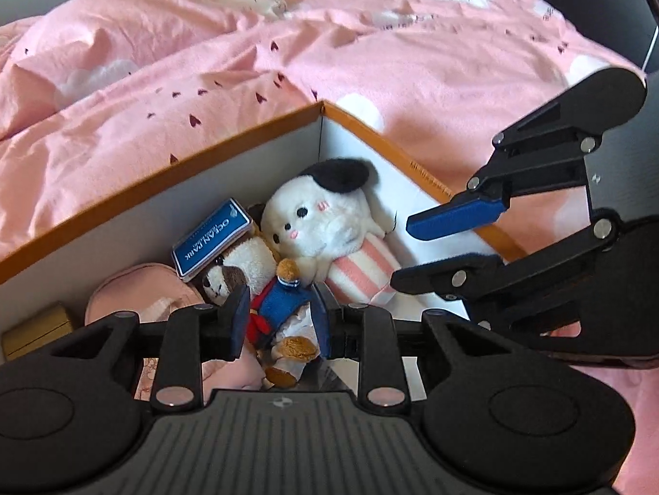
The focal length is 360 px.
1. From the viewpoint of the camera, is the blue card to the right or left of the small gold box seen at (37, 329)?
right
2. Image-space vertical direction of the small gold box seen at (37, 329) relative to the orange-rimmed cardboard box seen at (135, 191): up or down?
down
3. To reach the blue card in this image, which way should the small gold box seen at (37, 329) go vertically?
up
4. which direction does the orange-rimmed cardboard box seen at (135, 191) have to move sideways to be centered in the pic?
right
